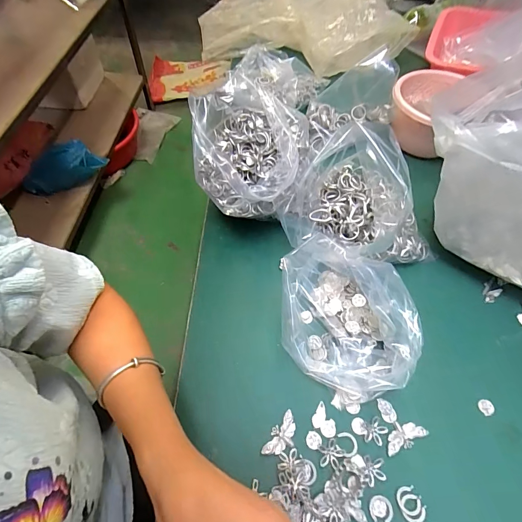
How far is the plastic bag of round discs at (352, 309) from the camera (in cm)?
36.1
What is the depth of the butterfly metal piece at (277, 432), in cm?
33.4
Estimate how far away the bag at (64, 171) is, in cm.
115.7
